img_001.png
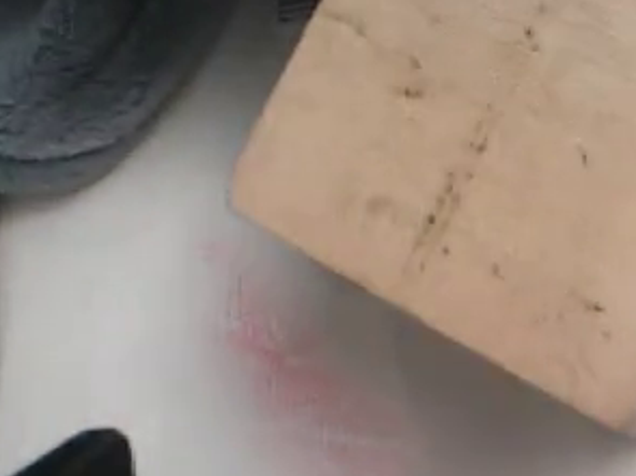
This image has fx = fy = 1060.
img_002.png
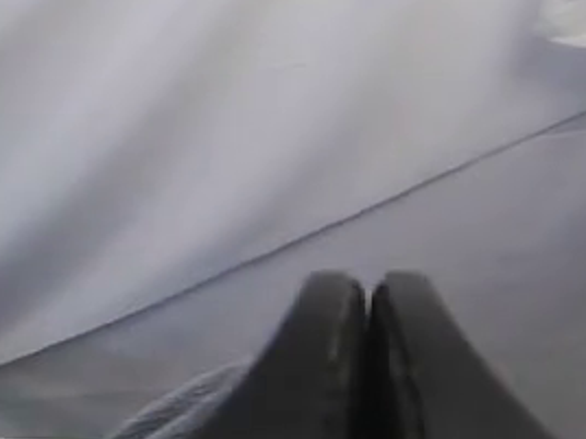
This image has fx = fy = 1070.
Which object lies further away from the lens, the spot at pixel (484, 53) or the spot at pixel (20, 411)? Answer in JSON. {"estimate": "spot at pixel (20, 411)"}
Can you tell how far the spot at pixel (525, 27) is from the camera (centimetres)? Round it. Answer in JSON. {"estimate_cm": 116}
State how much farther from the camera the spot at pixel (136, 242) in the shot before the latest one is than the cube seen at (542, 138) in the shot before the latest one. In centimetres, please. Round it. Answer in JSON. {"estimate_cm": 13}
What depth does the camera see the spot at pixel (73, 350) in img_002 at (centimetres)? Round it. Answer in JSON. {"estimate_cm": 137}
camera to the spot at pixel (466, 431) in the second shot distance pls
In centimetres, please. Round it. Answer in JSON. {"estimate_cm": 8}
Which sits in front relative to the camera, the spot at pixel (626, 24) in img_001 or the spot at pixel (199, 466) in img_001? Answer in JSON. {"estimate": "spot at pixel (626, 24) in img_001"}
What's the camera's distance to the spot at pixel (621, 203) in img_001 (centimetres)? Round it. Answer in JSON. {"estimate_cm": 16}
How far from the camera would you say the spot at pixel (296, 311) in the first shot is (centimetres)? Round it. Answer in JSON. {"estimate_cm": 27}
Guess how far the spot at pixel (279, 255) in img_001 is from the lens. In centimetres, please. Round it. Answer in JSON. {"estimate_cm": 27}
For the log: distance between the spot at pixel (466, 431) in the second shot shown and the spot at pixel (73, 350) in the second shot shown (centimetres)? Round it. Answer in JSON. {"estimate_cm": 132}
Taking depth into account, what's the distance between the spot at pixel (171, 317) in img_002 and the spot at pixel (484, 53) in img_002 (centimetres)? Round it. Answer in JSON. {"estimate_cm": 49}
